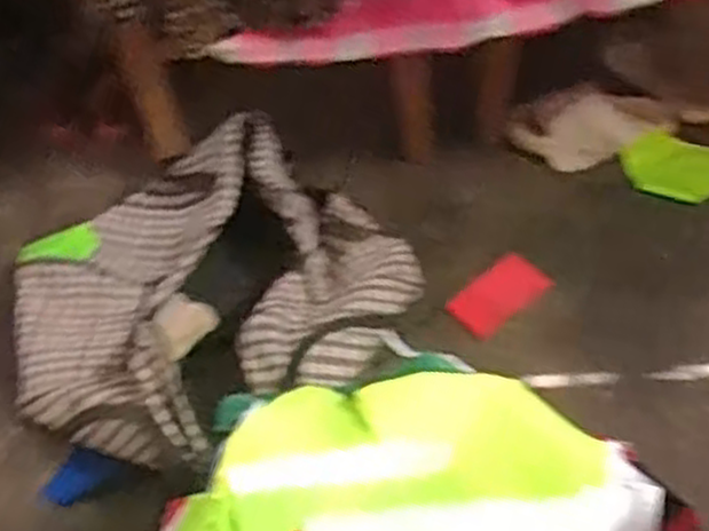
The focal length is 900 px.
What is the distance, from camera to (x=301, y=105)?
120.7 cm

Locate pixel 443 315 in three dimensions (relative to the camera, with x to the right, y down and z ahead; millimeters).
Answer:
(109, 61, 1106)

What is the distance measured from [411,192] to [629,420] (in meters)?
0.425

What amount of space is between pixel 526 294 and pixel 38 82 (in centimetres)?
77.9

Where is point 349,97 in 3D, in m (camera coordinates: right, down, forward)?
(-0.006, -0.226, 1.217)

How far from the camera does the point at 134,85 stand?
1137 mm

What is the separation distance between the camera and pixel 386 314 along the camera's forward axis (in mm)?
1069

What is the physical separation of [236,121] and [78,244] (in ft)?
0.867

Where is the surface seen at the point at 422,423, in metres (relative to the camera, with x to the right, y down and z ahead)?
(0.048, 0.112, 0.639)

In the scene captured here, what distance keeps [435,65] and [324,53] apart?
22.7 cm

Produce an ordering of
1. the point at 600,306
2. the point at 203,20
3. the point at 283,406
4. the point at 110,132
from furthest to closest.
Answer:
the point at 110,132
the point at 600,306
the point at 203,20
the point at 283,406

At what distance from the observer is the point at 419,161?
1.248 m

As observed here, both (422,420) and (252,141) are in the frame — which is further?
(252,141)

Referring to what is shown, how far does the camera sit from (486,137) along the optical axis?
1246 mm

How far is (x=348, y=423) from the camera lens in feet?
2.200

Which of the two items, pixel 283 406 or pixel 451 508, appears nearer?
pixel 451 508

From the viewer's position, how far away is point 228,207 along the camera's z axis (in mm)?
1119

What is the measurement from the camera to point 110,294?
1108 mm

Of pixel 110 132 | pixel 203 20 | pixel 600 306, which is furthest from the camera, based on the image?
pixel 110 132

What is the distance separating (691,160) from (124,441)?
83.2cm

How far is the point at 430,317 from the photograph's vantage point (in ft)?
3.592

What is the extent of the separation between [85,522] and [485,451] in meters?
0.556
